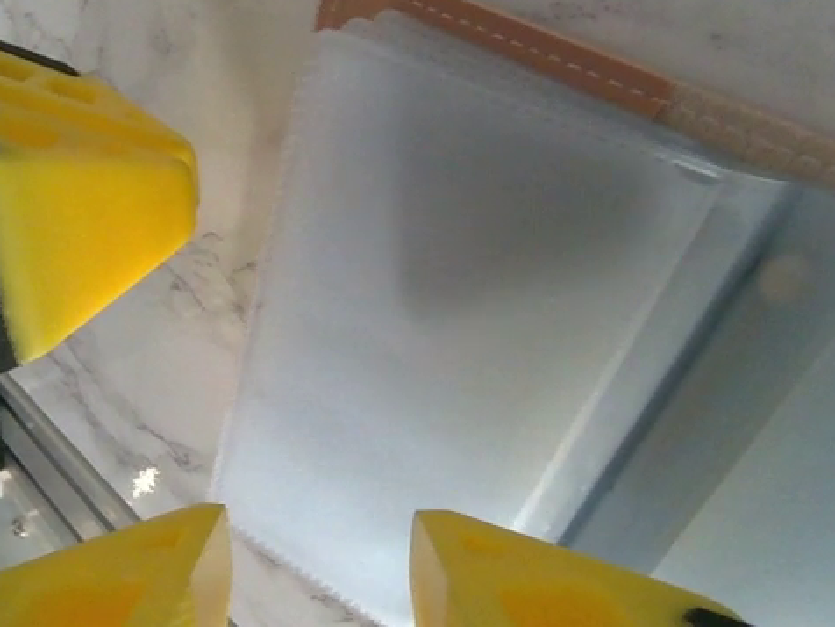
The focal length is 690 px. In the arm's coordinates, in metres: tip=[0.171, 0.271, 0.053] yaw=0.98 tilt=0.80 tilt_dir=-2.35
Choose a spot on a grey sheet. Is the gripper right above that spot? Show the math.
Grey sheet: at (458, 324)
Spot straight below the gripper: (438, 467)
Gap right in the image ~ 0.003 m
Gap up in the image ~ 0.025 m
Image right, in the arm's axes = (cos(yaw), sin(yaw)) = (cos(0.98), sin(0.98)) = (0.557, 0.830)
Image up, in the arm's axes = (-sin(yaw), cos(yaw)) = (-0.830, 0.557)
Move = gap right * image right + gap up * image up = 0.003 * (0.557, 0.830) + 0.025 * (-0.830, 0.557) = (-0.019, 0.016) m
New position = tip + move = (0.171, 0.271) + (-0.019, 0.016) = (0.152, 0.287) m
Distance to move = sqrt((-0.019)**2 + 0.016**2) = 0.025 m
Lined up (within 0.02 m)? 0.025 >= 0.02, so no
